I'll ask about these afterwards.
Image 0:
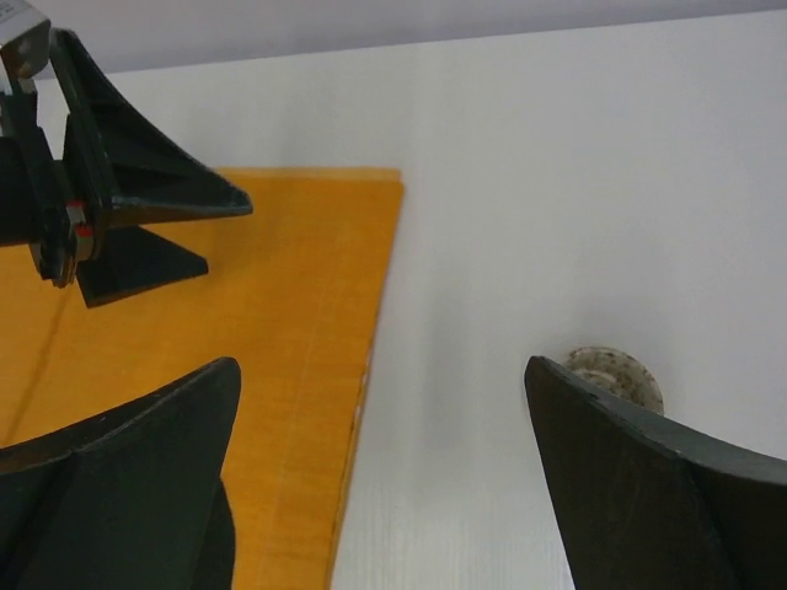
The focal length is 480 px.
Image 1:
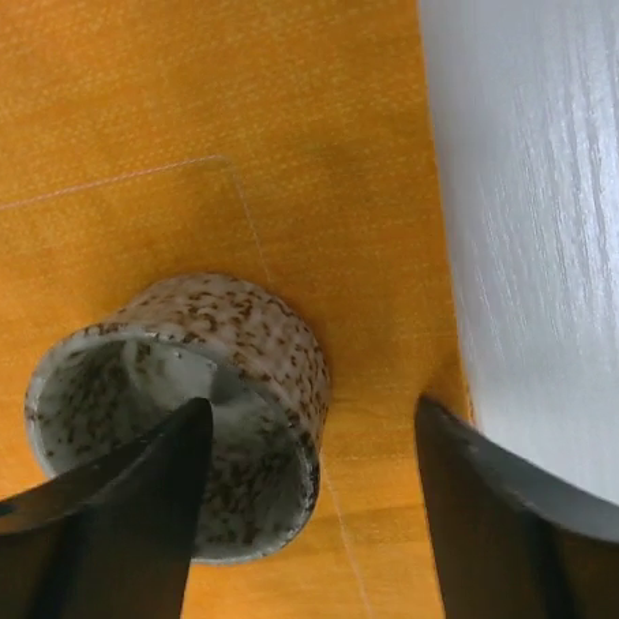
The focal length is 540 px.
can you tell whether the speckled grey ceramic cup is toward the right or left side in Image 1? left
